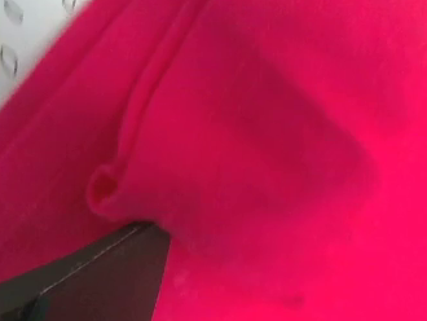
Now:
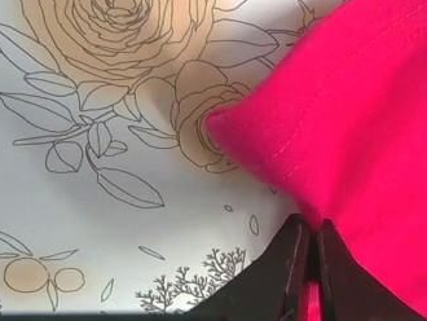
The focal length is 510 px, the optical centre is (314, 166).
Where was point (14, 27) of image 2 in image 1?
out of view
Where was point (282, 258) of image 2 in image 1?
on the gripper
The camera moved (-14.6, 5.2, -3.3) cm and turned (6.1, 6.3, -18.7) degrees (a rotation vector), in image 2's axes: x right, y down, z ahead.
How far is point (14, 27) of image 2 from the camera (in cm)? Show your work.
Same point in image 1: out of view, so can't triangulate
Depth ≈ 11.2 cm
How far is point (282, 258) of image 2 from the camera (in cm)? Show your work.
Same point in image 1: it moves with the camera, so can't triangulate
Depth ≈ 10.7 cm
